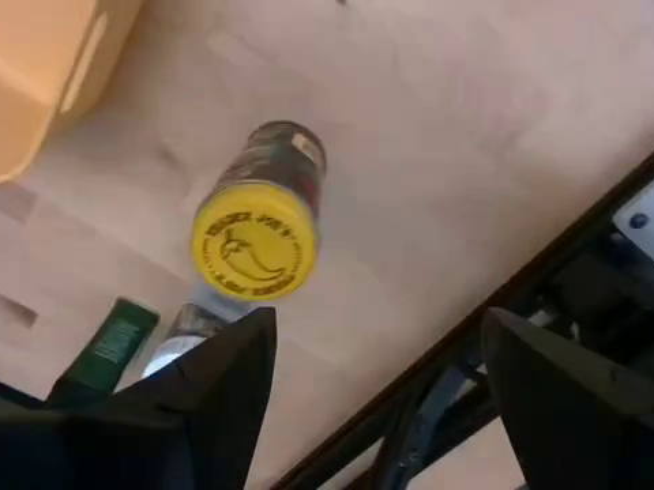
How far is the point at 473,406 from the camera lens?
324 millimetres

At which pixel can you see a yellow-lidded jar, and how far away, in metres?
(252, 233), 0.164 metres

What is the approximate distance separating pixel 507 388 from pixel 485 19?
0.656 ft

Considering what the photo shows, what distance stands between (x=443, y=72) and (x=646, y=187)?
0.130 m

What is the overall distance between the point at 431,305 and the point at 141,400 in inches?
10.61

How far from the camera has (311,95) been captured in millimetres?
244

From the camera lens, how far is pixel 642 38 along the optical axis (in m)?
0.222

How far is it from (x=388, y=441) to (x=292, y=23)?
0.273 m

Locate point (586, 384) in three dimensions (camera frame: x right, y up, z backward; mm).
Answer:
(40, -21, -65)

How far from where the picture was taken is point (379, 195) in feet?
0.889

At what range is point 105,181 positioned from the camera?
0.274 meters

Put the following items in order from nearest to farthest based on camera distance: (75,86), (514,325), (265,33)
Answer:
(514,325) → (75,86) → (265,33)

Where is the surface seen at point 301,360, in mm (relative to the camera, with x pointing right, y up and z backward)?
(-19, -89, -341)

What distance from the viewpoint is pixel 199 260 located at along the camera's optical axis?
171mm

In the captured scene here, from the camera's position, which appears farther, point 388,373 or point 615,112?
point 388,373

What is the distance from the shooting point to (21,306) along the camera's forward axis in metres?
0.326

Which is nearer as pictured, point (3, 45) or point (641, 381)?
point (641, 381)

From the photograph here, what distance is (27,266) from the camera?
0.308 meters
